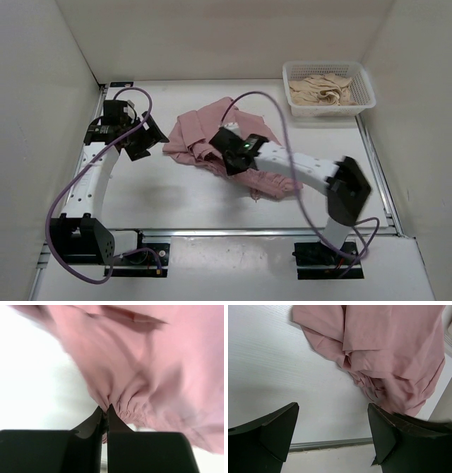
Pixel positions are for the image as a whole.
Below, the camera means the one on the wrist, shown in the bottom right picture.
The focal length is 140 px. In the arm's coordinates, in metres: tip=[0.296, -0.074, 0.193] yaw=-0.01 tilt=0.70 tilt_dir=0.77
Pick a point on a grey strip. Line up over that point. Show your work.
Grey strip: at (329, 443)
Spot straight below the gripper: (292, 368)
Gap right in the picture ≈ 0.086 m
Gap up in the picture ≈ -0.262 m
Picture right, in the arm's axes = (cos(yaw), sin(yaw)) = (cos(-0.01), sin(-0.01)) = (1.000, -0.010)
Picture up, in the arm's axes = (-sin(yaw), cos(yaw)) = (0.010, 1.000)
Move = gap right · picture right + gap up · picture up = 0.086 · (1.000, -0.010) + (-0.262) · (0.010, 1.000) = (0.083, -0.263) m
New position = tip + move = (0.296, -0.074) + (0.083, -0.263) = (0.379, -0.337) m
Length of the move = √(0.083² + (-0.263)²) = 0.276 m
Lined up before moving (within 0.02 m)? 0.276 ≥ 0.02, so no
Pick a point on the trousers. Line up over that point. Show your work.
Trousers: at (392, 347)
Spot straight below the gripper: (292, 368)
Gap right in the picture ≈ 0.185 m
Gap up in the picture ≈ 0.043 m
Picture right, in the arm's axes = (cos(yaw), sin(yaw)) = (cos(-0.01), sin(-0.01)) = (1.000, -0.010)
Picture up, in the arm's axes = (-sin(yaw), cos(yaw)) = (0.010, 1.000)
Move = gap right · picture right + gap up · picture up = 0.185 · (1.000, -0.010) + 0.043 · (0.010, 1.000) = (0.185, 0.041) m
New position = tip + move = (0.296, -0.074) + (0.185, 0.041) = (0.481, -0.033) m
Length of the move = √(0.185² + 0.041²) = 0.189 m
Lined up before moving (within 0.02 m)? 0.189 ≥ 0.02, so no
